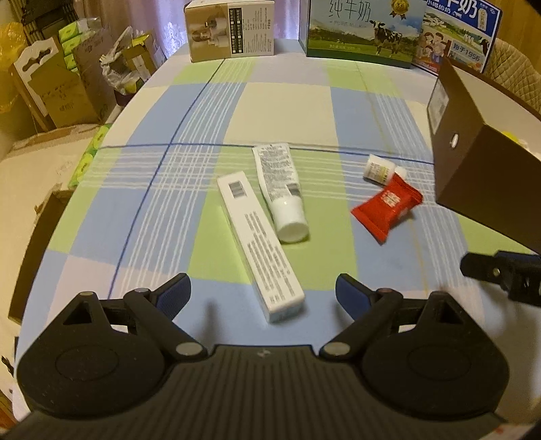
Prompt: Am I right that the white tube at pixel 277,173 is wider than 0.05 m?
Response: Nope.

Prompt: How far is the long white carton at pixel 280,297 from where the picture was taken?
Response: Approx. 0.159 m.

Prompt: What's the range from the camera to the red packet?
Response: Approx. 0.223 m.

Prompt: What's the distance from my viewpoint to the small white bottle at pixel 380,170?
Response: Approx. 0.252 m.

